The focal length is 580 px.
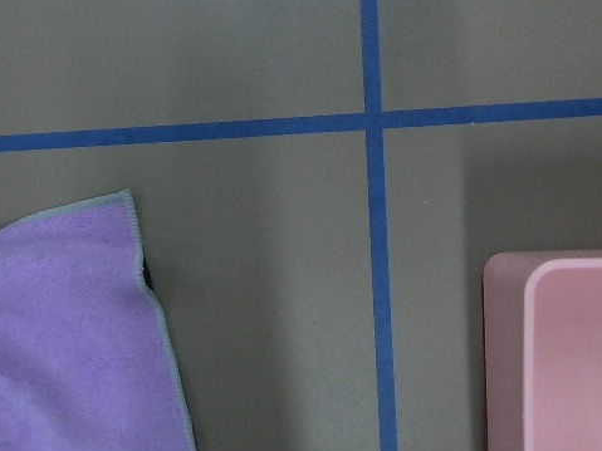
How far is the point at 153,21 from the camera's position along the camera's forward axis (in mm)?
344

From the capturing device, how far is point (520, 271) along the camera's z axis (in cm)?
26.0

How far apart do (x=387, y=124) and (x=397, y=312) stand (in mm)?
111

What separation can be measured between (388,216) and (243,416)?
15.0cm

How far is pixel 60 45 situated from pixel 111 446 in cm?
24.9

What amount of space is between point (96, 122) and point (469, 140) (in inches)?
8.84

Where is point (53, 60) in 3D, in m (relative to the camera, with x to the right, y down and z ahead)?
(-0.153, -0.102, 0.349)

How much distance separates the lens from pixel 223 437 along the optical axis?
0.361m

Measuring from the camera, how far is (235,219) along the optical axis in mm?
351

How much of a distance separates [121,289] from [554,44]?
29.2cm

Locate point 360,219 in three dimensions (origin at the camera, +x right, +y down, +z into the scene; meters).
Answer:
(0.035, -0.004, 0.347)

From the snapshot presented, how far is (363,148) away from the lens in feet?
1.127

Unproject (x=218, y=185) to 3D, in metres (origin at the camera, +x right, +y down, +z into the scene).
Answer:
(-0.050, -0.024, 0.350)

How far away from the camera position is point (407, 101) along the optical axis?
0.340m

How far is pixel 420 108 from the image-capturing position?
1.116 feet

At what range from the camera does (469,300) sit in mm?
346

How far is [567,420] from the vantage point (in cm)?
34.5

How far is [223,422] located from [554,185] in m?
0.242
